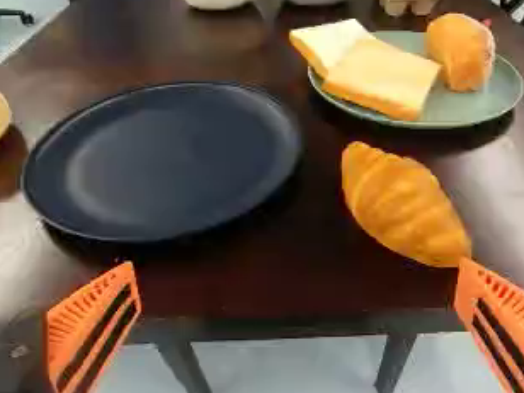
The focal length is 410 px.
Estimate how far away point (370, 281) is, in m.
0.287
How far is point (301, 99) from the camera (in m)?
0.487
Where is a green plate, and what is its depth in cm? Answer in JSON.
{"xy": [448, 108], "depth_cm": 46.1}
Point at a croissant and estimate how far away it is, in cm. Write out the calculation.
Location: (395, 199)
Edge pixels: (343, 175), (468, 237)
Apparent size = √((468 − 343)² + (237 − 175)²) = 140 px
Actual size ≈ 10.8 cm
Depth = focal length × actual size / apparent size = 410 × 10.8 / 140 = 31.6 cm
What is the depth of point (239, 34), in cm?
63.3
